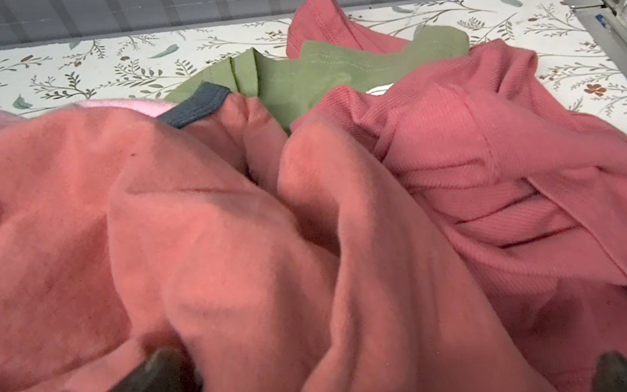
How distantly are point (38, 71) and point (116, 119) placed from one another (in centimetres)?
32.6

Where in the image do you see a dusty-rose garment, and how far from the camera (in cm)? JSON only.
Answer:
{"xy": [6, 225], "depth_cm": 17.2}

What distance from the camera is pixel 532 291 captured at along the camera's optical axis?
16.1cm

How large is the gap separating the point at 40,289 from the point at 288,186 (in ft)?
0.280

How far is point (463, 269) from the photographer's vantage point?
0.498 feet

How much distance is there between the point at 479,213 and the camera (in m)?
0.164

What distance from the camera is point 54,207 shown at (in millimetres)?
178

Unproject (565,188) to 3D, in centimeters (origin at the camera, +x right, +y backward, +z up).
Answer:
(11.1, -16.9, 0.2)

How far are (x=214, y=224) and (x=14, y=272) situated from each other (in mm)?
74

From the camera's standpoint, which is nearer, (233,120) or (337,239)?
(337,239)

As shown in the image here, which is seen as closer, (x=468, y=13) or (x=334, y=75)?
(x=334, y=75)

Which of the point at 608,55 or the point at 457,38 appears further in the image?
the point at 608,55

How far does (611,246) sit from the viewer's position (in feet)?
0.538

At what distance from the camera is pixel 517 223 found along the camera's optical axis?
0.531ft

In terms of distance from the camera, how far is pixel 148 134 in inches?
6.18

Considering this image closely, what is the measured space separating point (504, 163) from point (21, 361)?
174 mm

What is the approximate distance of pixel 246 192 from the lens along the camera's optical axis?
154mm

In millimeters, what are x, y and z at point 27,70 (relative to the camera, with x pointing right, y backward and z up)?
(-261, -432, 113)
